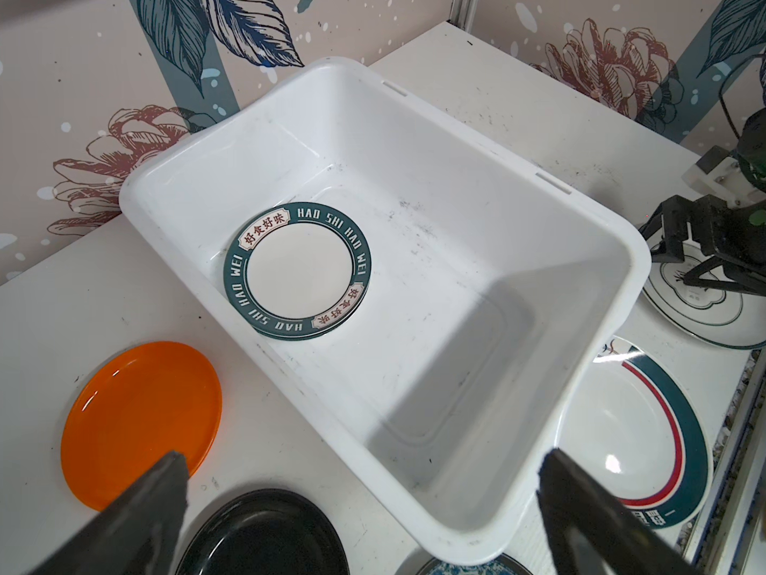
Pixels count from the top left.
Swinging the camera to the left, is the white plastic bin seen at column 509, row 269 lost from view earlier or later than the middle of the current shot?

Earlier

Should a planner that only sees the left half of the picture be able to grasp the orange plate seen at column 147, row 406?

Yes

